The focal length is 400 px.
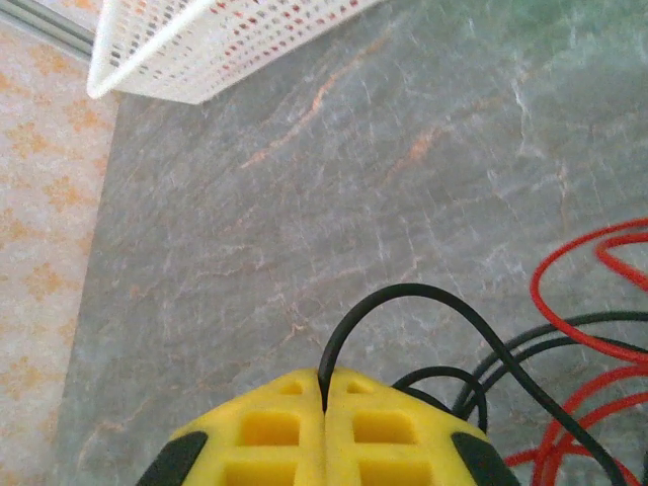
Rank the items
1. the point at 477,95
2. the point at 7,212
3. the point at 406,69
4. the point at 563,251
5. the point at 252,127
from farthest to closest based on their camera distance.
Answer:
the point at 7,212 > the point at 252,127 > the point at 406,69 > the point at 477,95 > the point at 563,251

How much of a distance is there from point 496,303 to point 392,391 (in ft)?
0.468

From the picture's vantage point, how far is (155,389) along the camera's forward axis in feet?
1.290

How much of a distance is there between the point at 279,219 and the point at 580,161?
21.0cm

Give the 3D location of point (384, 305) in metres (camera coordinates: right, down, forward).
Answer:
(0.034, 0.040, 0.243)

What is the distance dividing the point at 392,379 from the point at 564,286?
105 mm

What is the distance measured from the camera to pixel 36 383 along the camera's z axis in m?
0.589

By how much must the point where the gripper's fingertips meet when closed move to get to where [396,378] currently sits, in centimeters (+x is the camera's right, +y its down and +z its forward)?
(3.9, 4.5, 13.5)

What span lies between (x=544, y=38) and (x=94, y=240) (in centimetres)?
60.5

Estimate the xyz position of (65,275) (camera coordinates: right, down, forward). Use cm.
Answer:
(-42.1, 5.8, 62.9)

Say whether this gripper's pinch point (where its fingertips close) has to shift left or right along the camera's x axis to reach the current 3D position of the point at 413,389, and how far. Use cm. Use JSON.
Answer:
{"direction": "right", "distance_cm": 4.5}

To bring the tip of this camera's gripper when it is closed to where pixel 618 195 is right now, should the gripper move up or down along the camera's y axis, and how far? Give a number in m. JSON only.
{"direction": "up", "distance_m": 0.055}

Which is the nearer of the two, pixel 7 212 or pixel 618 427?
pixel 618 427

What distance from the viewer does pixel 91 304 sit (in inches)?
21.35

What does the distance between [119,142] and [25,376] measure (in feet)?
1.227

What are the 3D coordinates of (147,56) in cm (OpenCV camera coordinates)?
(-14.2, -14.4, 30.8)

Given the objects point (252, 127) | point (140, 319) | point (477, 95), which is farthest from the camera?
point (140, 319)

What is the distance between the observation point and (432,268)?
228mm

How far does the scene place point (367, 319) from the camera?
0.249 metres

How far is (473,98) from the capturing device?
0.764ft

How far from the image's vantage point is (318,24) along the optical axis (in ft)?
1.022

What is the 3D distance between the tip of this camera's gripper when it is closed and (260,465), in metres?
0.037

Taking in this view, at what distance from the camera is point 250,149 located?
1.216 ft

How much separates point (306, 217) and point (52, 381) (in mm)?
558

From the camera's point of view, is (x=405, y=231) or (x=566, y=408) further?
(x=405, y=231)

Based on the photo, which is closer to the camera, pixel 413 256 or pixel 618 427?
pixel 618 427

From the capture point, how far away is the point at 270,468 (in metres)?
0.058
